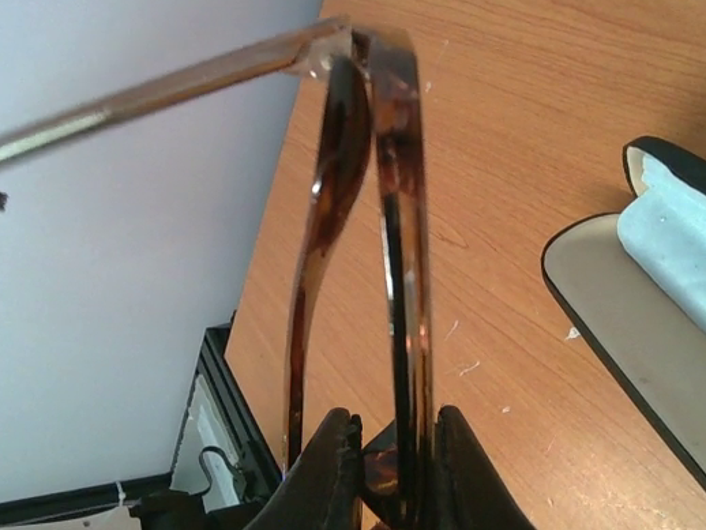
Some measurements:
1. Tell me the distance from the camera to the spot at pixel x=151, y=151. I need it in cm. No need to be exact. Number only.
63
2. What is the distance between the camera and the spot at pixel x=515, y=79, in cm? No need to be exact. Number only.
33
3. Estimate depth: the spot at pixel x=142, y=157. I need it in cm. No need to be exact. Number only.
63
